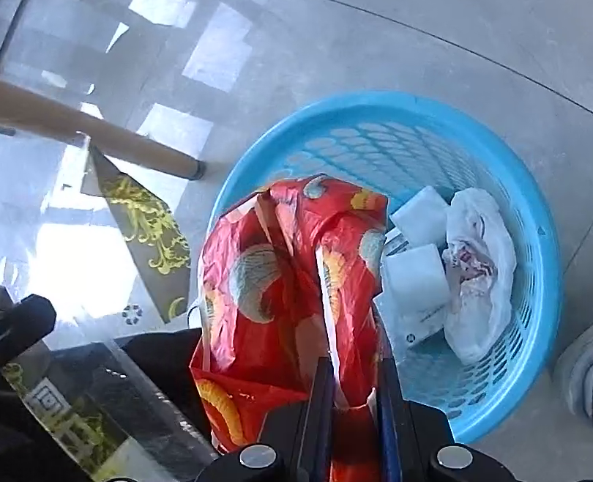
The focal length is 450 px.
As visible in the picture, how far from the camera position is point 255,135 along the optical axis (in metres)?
0.664

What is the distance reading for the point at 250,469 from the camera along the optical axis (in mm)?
73

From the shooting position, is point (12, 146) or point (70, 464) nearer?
point (70, 464)

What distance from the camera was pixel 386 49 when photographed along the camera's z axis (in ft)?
1.843

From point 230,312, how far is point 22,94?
40.2 centimetres

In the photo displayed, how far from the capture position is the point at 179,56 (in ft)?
2.516

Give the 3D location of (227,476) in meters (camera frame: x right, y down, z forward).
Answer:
(-0.013, 0.041, 0.071)

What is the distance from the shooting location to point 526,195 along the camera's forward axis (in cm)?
24.4

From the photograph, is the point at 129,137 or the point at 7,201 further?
the point at 7,201

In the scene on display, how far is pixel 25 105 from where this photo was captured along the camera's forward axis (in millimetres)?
393

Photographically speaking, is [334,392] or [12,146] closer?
[334,392]

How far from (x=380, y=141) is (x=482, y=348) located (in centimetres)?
20.8

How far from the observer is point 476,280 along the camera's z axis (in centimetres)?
40.1

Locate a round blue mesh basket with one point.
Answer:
(539,237)

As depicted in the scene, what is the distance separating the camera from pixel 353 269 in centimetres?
11.8

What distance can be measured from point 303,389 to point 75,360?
0.112m

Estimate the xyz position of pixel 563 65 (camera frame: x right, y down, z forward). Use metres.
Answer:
(0.311, -0.216, 0.441)

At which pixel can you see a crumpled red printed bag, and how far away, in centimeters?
(282, 283), 13.9 centimeters

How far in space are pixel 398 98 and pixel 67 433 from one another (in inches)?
10.74
